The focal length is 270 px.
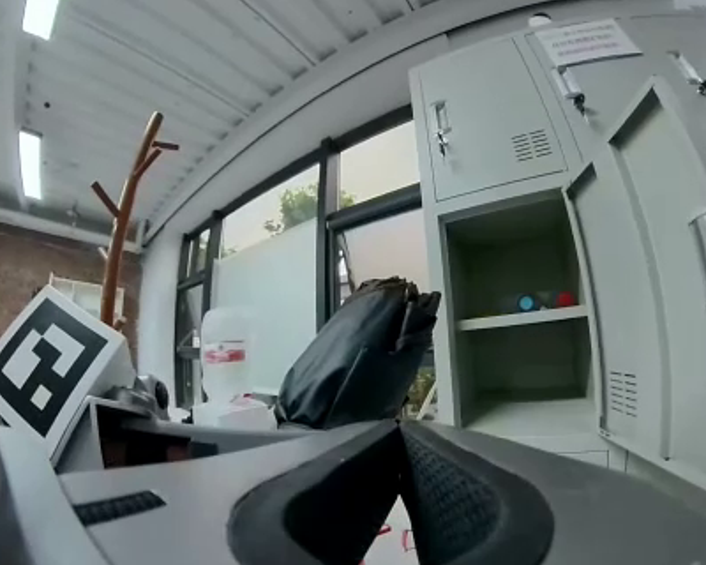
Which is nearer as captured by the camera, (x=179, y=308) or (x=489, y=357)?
(x=489, y=357)

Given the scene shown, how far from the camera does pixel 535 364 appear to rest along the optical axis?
666 mm

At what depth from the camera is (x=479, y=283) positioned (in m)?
0.81

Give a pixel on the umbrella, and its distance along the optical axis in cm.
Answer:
(352, 352), 15.3 cm

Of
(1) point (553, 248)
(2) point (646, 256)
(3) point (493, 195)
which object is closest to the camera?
(2) point (646, 256)

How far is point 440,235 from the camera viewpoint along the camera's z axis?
1.654 feet

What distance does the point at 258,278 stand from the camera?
217.5cm

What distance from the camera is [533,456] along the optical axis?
0.06 m

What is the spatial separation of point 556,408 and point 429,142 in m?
0.66

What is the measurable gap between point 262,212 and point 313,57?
1.33 metres

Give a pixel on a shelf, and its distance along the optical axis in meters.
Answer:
(514,318), 0.434 meters

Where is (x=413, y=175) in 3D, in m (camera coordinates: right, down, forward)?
(0.338, -0.622, 1.453)

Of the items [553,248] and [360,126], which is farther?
[360,126]

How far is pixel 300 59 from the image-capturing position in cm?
148.7

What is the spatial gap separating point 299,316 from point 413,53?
5.802 ft

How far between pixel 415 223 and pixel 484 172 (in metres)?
0.98

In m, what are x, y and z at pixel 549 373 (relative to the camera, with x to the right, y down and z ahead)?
(0.578, 0.275, 0.636)

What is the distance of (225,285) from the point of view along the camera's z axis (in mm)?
2526

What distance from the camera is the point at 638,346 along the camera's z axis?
214 mm
